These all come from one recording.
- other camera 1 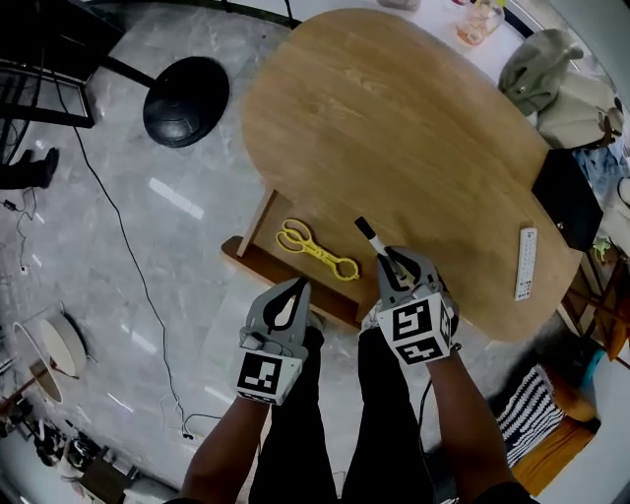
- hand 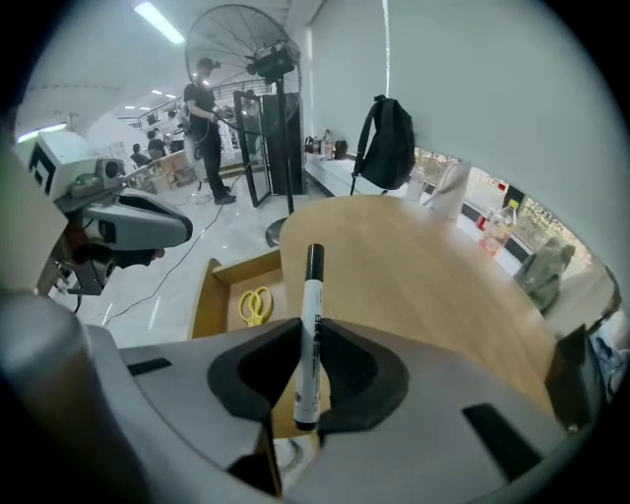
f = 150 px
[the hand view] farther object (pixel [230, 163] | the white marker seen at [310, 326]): Pixel [230, 163]
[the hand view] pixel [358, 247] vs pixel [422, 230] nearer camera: Pixel [358, 247]
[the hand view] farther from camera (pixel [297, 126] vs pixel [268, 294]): Pixel [297, 126]
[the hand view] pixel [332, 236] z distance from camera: 12.4 in
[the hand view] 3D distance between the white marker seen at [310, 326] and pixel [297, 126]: 67.1 in
